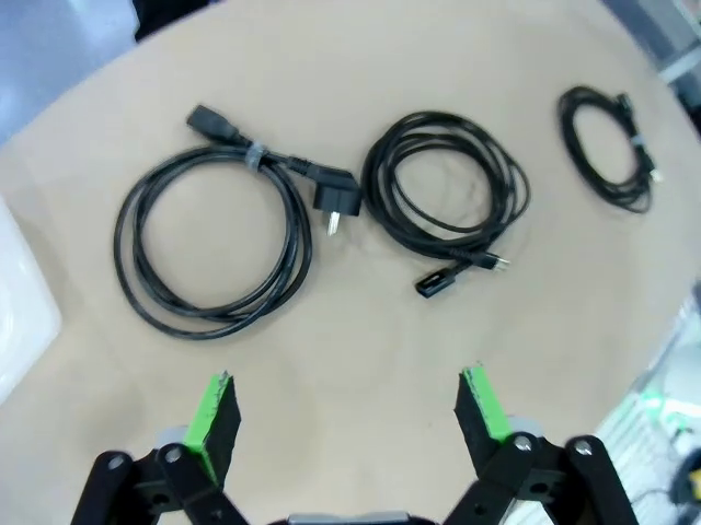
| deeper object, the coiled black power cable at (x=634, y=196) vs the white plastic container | the coiled black power cable |
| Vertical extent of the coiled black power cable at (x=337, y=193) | 0.030 metres |
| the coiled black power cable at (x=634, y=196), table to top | 0.019 metres |
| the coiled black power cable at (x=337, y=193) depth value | 0.296 metres |
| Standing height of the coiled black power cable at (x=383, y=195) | 0.016 metres |
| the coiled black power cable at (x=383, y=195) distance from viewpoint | 0.331 metres |
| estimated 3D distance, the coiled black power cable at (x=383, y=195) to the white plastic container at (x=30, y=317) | 0.318 metres |
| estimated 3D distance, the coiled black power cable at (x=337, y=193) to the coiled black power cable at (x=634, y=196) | 0.351 metres |
